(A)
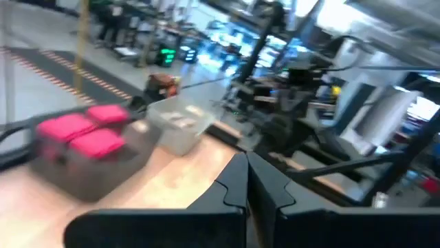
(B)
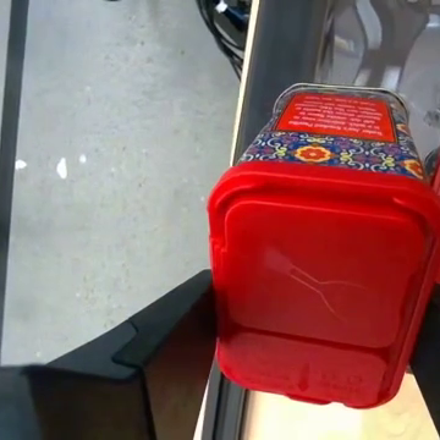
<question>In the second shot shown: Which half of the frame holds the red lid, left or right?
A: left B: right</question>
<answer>B</answer>
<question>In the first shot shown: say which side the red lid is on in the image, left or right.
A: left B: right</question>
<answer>A</answer>
